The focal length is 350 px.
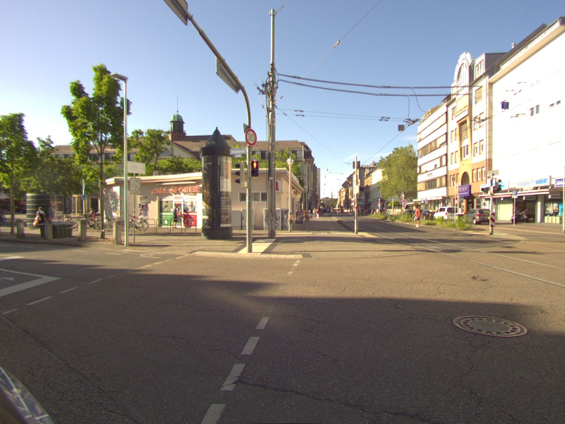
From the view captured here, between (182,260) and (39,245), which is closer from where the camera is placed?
(182,260)

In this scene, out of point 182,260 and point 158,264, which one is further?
point 182,260

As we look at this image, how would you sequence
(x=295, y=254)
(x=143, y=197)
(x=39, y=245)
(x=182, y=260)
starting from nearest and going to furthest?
(x=182, y=260), (x=295, y=254), (x=39, y=245), (x=143, y=197)

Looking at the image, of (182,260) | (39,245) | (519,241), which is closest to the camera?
(182,260)

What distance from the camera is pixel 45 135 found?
1293 inches

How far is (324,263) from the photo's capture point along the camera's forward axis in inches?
353

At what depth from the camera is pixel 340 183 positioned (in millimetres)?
20310

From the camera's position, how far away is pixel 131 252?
41.9 ft

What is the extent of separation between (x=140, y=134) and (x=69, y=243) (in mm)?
24255

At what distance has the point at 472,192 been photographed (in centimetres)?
4575

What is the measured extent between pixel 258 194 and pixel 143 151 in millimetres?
20936

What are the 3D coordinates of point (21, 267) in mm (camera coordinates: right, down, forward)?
(-6664, 1377, 9210)

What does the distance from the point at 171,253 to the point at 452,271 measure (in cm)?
883

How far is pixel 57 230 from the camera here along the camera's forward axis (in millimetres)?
19159

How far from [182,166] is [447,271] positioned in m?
37.8

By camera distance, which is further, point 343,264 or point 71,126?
point 71,126

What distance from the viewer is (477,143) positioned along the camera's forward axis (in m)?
44.0

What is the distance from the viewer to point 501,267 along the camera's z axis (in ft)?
25.9

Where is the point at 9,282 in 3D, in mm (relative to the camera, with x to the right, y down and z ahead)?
(-5591, 1411, 7384)

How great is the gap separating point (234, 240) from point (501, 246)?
10639mm

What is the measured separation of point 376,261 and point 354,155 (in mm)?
11751

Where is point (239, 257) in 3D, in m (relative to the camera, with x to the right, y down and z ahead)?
(-1.35, 1.39, 11.20)

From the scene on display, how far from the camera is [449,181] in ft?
178
